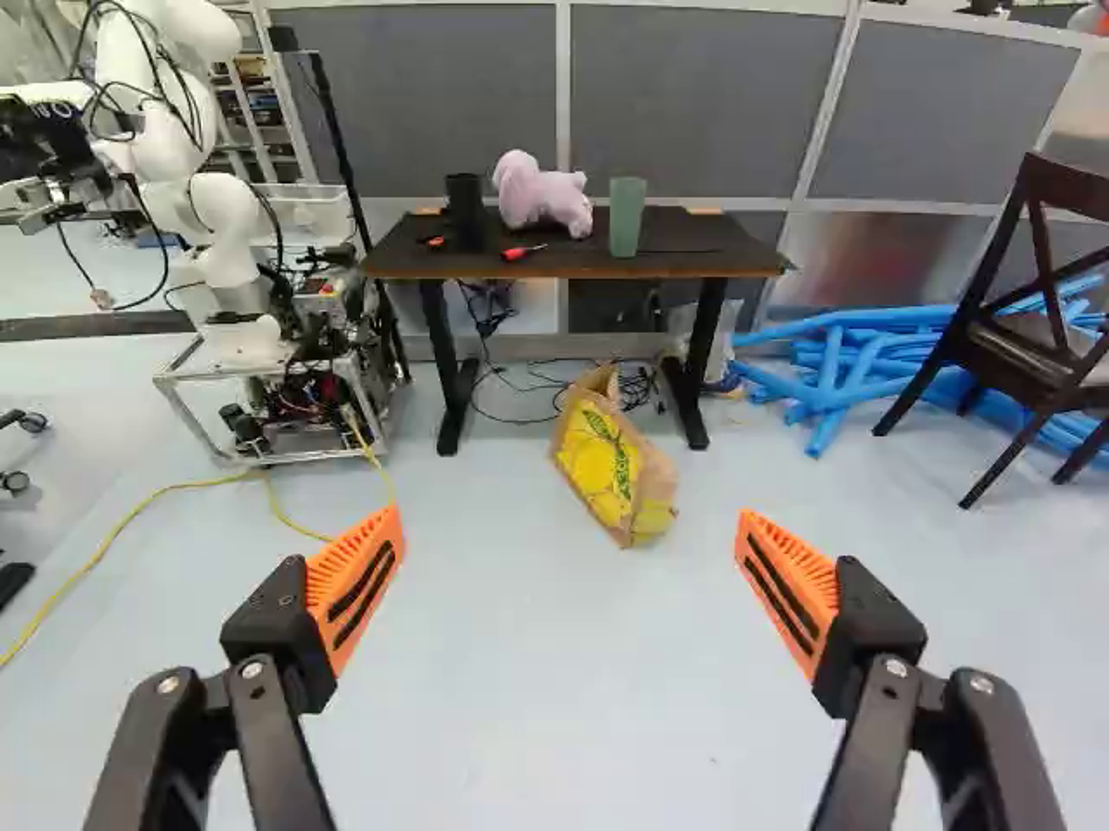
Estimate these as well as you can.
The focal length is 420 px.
Q: Of the green cup and the bag located at 614,468, which is a longer way from the camera?
1: the green cup
2: the bag
A: 2
Q: Is the table leg located at 687,381 nearer the camera than the black container, or is it the reverse?
1: the black container
2: the table leg
A: 1
Q: Looking at this picture, how long is the bag located at 614,468?
1: 47.3 cm
2: 22.9 cm
A: 1
Q: Straight-line distance, the bag located at 614,468 to the table leg located at 687,381?
1: 54.5 cm
2: 31.7 cm
3: 93.6 cm
A: 1
Q: What's the length of the vector from the green cup located at 626,189 to the black container located at 463,186?
1: 27.4 cm
2: 38.4 cm
3: 13.9 cm
4: 19.5 cm
A: 2
